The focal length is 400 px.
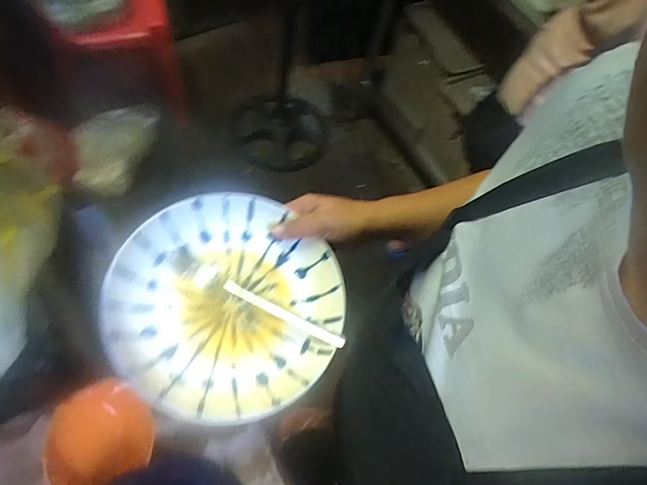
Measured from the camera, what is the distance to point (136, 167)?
138.0 cm

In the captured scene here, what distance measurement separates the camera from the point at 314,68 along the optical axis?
1.68 meters

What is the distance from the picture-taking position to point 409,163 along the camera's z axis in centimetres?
161.4

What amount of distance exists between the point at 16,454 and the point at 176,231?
0.881 ft

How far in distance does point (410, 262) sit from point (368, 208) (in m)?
0.14

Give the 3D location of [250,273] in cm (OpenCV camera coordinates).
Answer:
(-8.2, 3.5, 44.2)

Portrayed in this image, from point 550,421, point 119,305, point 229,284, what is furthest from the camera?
point 229,284

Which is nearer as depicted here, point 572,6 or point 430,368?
point 430,368

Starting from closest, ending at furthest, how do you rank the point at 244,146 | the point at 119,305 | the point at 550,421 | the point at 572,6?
the point at 550,421, the point at 119,305, the point at 572,6, the point at 244,146

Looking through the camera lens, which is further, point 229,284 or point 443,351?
point 229,284

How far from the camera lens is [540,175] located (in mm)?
243

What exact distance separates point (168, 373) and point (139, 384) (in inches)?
1.43

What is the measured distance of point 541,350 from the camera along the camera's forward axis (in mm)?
203

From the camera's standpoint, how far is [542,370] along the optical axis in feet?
0.65

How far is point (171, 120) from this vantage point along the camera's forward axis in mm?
1581

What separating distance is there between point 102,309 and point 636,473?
14.94 inches

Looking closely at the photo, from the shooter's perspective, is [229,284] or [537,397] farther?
[229,284]

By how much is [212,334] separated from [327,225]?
163 mm

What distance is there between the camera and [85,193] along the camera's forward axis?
1.31 meters

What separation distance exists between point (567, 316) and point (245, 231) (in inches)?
13.12

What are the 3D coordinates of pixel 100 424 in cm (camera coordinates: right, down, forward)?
(-21.1, 17.3, 37.6)

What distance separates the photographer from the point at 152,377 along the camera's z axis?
35.8cm

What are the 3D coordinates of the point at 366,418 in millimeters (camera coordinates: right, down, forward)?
(53, 219, 494)
